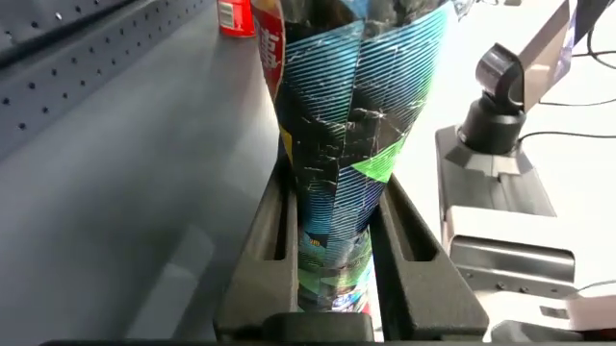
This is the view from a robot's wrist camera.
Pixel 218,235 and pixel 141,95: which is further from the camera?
pixel 141,95
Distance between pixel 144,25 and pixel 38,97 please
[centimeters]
15.3
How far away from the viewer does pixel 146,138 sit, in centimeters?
29.2
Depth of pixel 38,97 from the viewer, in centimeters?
26.0
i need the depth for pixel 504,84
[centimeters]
43.4
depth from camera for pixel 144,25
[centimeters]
36.0
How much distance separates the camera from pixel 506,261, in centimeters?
38.3
